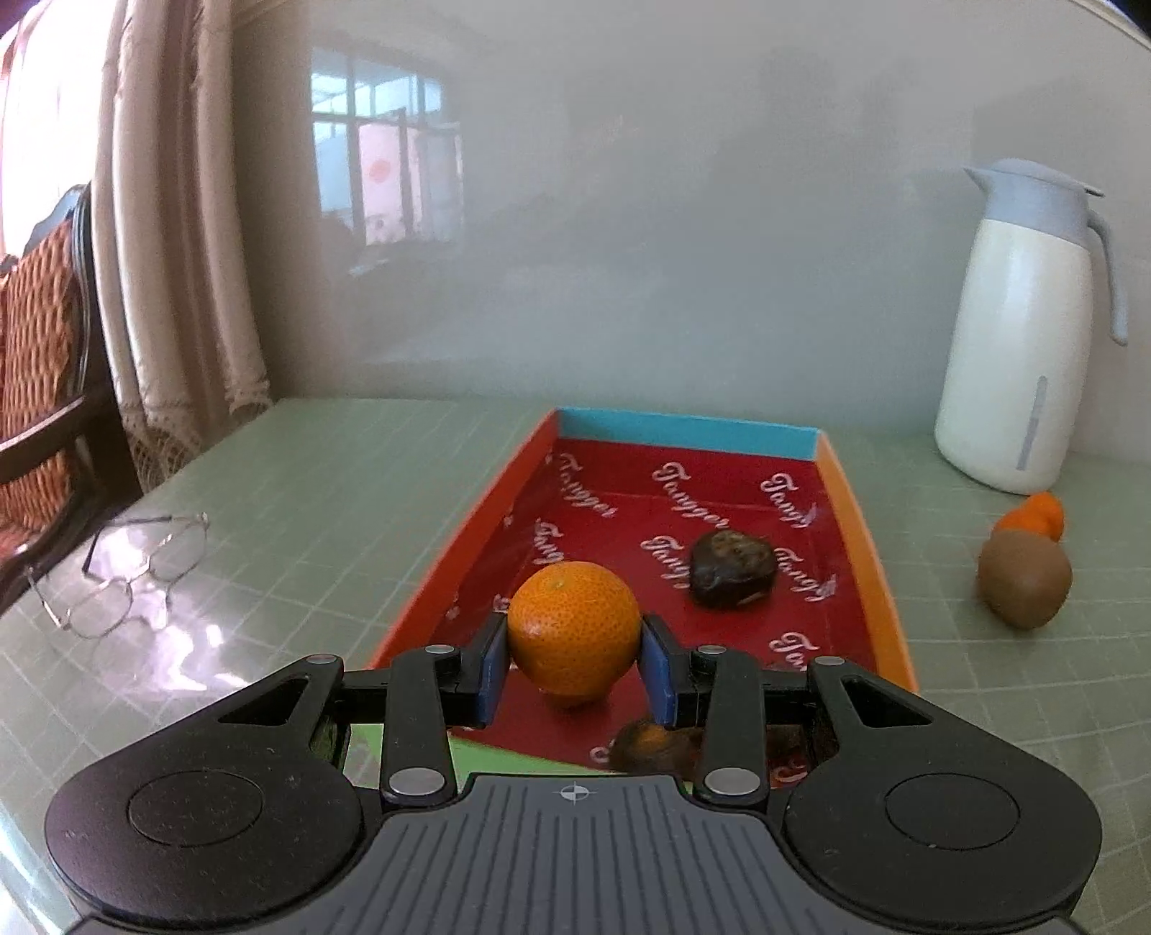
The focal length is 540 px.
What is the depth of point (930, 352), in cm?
42.0
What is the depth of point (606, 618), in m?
0.127
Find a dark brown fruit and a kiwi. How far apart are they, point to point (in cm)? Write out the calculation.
Dark brown fruit: pixel (732, 570), depth ≈ 24.5 cm
Kiwi: pixel (1024, 580), depth ≈ 20.6 cm
Difference across the image ≈ 16.0 cm
Depth difference = 24.5 - 20.6 = 3.9 cm
Total distance = sqrt(difference across the image^2 + depth difference^2) = sqrt(16.0^2 + 3.9^2) = 16.5 cm
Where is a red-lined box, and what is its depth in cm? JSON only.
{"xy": [875, 576], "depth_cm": 18.8}
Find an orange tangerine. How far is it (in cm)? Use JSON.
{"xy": [574, 628], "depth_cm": 12.4}
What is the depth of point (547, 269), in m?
0.484
